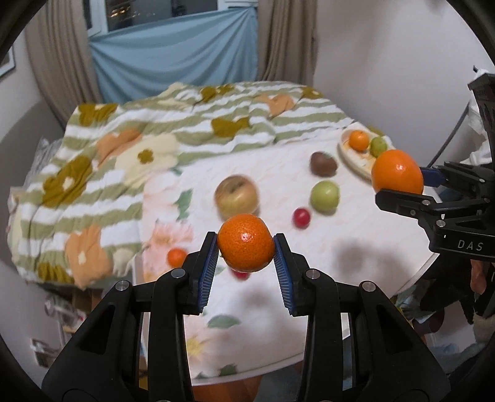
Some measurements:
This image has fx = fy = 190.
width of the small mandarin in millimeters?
Roughly 30mm
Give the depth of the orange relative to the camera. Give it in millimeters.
Roughly 119mm
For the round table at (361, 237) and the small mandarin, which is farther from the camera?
The round table
